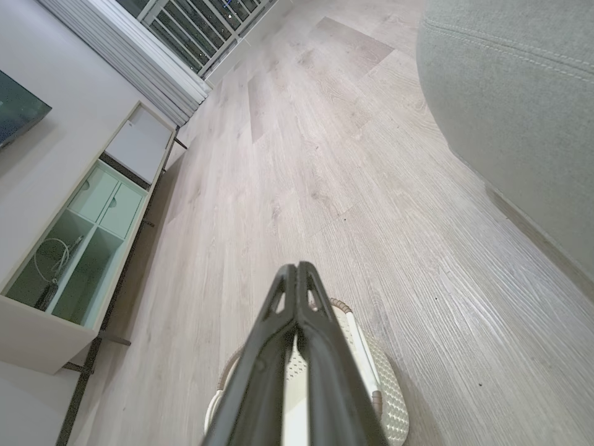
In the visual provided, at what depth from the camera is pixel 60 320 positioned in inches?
43.66

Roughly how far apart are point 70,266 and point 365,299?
135.1 centimetres

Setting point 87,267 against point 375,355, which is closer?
point 375,355

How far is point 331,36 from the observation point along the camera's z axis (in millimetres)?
1846

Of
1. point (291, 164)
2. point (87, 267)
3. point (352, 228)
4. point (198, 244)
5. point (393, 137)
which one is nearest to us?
point (352, 228)

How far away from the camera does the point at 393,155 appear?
0.844 meters

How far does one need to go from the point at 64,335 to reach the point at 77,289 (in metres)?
0.579

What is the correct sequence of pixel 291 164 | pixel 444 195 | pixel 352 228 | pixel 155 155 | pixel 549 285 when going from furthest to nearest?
pixel 155 155 > pixel 291 164 > pixel 352 228 > pixel 444 195 > pixel 549 285

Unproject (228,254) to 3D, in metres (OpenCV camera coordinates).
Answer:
(-0.263, 0.121, 1.171)

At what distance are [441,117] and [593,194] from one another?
23.4 cm

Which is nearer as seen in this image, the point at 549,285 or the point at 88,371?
the point at 549,285

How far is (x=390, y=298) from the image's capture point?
608 millimetres

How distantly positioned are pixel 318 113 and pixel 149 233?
4.768ft

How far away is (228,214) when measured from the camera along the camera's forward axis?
138.8 cm

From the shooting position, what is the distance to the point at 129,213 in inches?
68.00

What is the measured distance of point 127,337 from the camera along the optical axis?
4.573 ft

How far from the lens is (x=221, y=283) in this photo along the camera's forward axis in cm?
108.4

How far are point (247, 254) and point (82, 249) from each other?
925mm

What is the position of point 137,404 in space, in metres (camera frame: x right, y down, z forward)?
(-0.541, 0.618, 1.030)

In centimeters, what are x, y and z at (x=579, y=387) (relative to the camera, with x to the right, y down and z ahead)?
(34.4, 20.0, 36.6)

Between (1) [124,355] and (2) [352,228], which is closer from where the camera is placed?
(2) [352,228]

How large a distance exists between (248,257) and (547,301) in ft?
2.661

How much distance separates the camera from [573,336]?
397 mm
